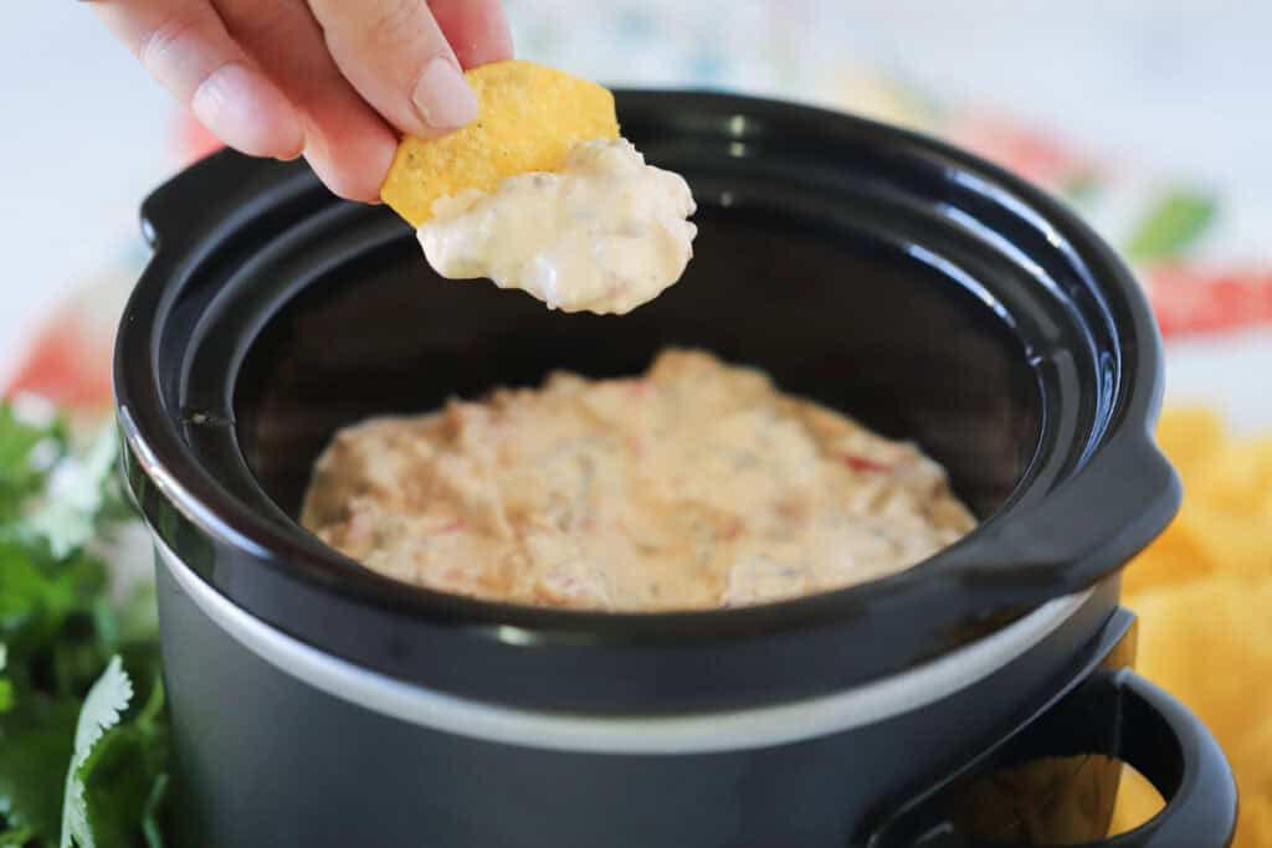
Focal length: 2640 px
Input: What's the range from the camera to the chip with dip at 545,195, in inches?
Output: It's about 19.5 inches away.
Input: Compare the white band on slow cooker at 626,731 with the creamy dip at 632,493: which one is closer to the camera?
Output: The white band on slow cooker is closer.
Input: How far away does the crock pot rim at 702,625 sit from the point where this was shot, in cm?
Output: The camera is 42.9 centimetres from the crock pot rim at 702,625.
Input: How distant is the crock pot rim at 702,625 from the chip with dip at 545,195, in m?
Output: roughly 0.105 metres
